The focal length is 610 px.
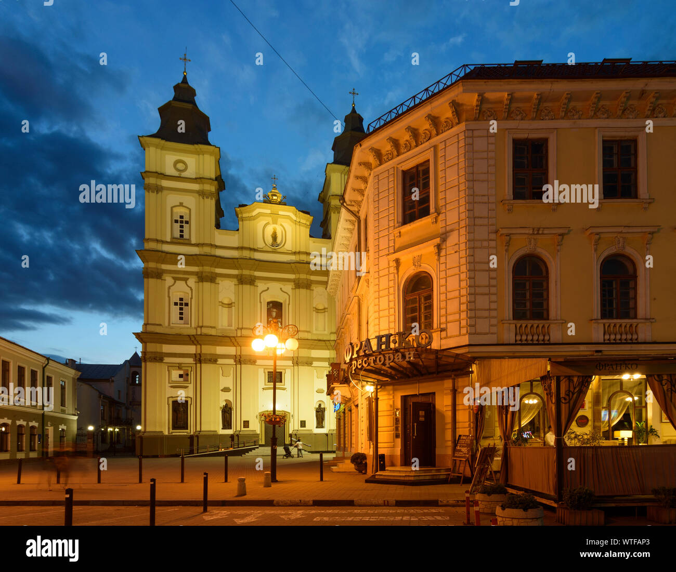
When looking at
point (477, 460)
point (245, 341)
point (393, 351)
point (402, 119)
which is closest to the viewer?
point (477, 460)

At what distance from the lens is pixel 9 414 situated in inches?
1716

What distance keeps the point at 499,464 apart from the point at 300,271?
3962 cm

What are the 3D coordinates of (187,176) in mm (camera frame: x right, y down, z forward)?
(-13061, -9552, 53000)

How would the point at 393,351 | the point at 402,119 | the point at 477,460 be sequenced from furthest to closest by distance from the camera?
1. the point at 402,119
2. the point at 393,351
3. the point at 477,460

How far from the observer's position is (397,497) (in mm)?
15250

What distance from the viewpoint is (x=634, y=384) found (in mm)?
19109

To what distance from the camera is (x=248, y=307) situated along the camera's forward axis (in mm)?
55438

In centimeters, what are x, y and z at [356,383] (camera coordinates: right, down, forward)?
(74, 380, 2367)

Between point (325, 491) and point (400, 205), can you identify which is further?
point (400, 205)

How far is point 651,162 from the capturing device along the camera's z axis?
65.0 ft

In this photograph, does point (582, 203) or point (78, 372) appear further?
point (78, 372)

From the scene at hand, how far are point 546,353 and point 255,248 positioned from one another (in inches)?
1598

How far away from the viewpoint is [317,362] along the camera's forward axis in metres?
56.8

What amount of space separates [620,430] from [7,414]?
40.7 meters

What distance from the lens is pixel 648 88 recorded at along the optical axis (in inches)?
765

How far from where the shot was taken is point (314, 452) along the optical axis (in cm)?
5200

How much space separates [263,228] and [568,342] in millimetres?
41812

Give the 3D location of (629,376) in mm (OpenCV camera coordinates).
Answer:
(8761, 2730, 18266)

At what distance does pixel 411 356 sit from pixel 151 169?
40433 millimetres

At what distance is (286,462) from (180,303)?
69.6ft

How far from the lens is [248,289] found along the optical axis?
5566cm

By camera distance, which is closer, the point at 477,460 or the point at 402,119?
the point at 477,460
